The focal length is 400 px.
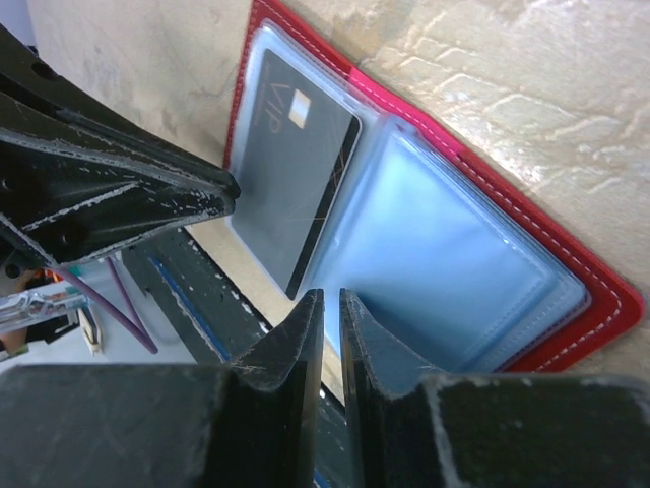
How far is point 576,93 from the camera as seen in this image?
87 mm

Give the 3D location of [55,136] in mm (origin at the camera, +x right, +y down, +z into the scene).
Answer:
(-95, -39, 135)

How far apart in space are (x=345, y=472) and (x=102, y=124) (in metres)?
0.19

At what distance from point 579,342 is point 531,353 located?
1.2cm

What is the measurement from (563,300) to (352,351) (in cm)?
5.0

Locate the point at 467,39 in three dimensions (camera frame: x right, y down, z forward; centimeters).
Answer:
(3.4, -5.4, 10.1)

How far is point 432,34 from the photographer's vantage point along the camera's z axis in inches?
4.23

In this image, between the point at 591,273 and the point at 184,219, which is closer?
the point at 591,273

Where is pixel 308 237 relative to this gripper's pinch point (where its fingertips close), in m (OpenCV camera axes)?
(-0.008, -0.023, 0.006)

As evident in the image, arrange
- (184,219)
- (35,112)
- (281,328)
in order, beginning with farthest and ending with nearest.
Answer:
(184,219) → (35,112) → (281,328)

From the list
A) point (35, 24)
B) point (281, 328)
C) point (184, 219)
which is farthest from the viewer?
point (35, 24)

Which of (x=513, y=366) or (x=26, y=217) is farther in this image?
(x=26, y=217)

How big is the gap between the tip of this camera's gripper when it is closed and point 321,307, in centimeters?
1.0

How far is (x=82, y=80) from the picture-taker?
382mm

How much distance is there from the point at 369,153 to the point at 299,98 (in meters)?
0.04

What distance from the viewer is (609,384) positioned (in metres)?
0.03

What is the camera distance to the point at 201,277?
28.0 centimetres

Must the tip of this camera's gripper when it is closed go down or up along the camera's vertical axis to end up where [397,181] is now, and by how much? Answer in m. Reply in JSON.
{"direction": "up", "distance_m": 0.038}

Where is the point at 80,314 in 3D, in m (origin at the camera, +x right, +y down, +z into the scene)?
(-0.466, 0.119, 0.730)

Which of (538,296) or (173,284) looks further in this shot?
(173,284)

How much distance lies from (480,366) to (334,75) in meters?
0.10

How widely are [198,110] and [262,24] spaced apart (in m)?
0.08

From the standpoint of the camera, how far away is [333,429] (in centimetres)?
20.1

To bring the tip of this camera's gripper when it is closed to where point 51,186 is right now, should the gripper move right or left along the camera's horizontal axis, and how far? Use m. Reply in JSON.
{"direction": "left", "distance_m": 0.109}

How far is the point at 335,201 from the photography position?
5.44 inches

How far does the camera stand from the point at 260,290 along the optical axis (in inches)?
8.84

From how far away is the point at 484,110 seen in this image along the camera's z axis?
0.336 feet
